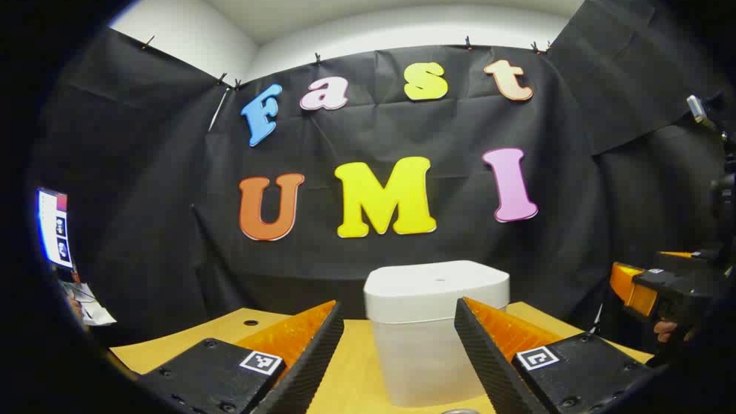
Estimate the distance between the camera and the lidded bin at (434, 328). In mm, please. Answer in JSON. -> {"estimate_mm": 229}
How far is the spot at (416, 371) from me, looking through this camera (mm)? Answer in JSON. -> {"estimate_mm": 229}
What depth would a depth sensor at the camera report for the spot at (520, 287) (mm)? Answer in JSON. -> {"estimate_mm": 616}
